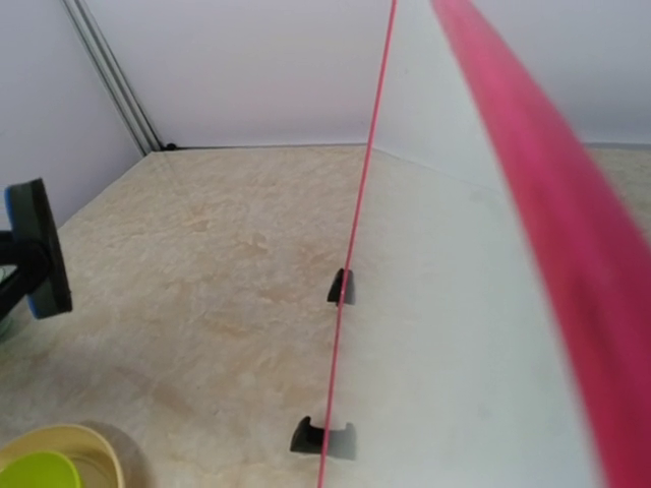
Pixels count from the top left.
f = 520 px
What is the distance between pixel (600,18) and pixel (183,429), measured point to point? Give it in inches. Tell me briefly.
Measured point to point, pixel (600,18) and pixel (183,429) are 21.0 in apart.
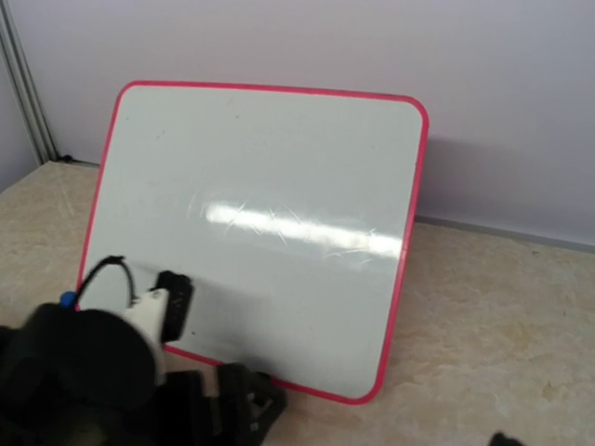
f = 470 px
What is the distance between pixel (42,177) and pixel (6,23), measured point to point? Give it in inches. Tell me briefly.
Measured point to point, pixel (42,177) and pixel (6,23) are 12.2 in apart.
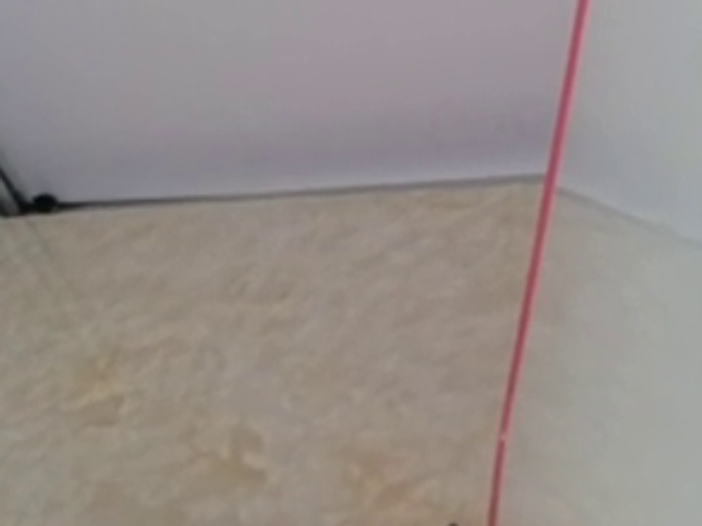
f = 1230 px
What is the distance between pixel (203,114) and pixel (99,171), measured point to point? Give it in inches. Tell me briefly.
Measured point to point, pixel (203,114) and pixel (99,171) are 5.1 in apart.
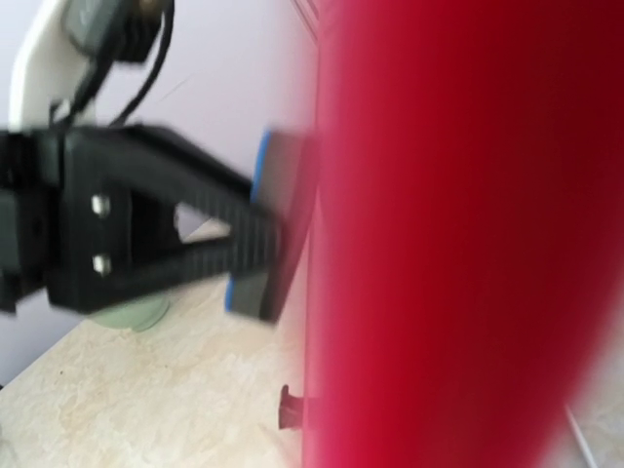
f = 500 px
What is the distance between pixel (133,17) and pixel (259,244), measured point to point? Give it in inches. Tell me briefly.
Measured point to point, pixel (133,17) and pixel (259,244) are 3.8 in apart.
